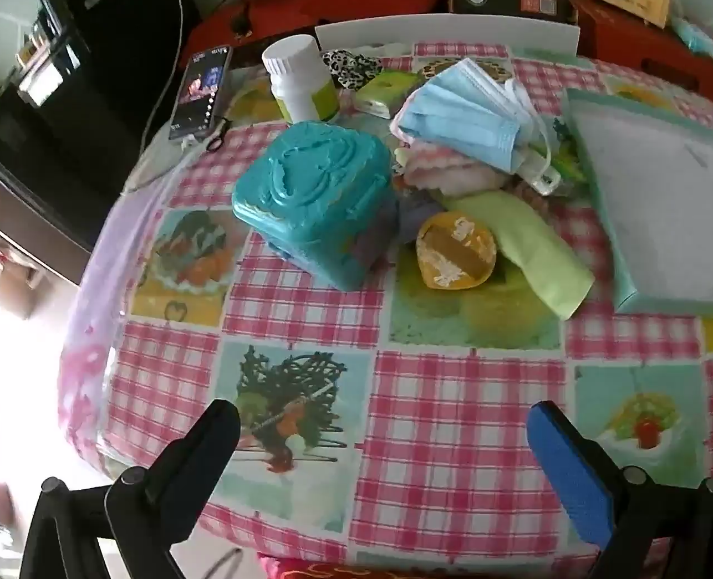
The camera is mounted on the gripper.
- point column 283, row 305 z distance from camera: 25 centimetres
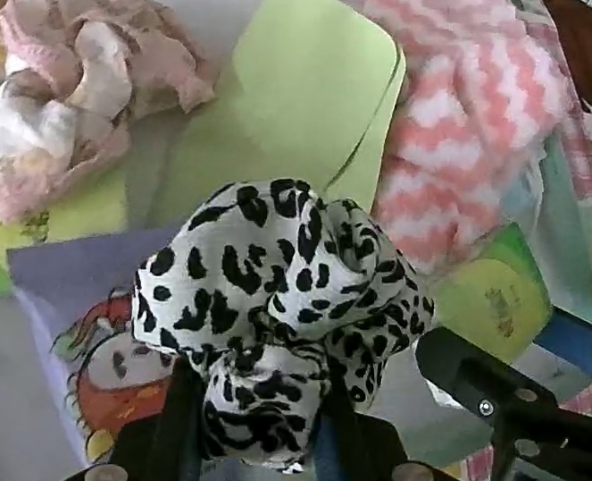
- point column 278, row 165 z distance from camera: 20 centimetres
